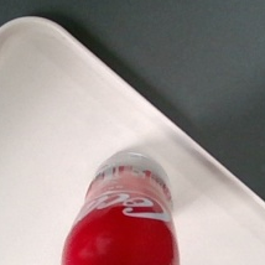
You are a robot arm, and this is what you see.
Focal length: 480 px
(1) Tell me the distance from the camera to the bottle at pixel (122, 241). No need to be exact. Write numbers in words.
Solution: Seventeen centimetres.
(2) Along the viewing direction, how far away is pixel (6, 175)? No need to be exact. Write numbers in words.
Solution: Thirty-two centimetres.
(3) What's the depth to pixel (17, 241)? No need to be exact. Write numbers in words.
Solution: Thirty-three centimetres.
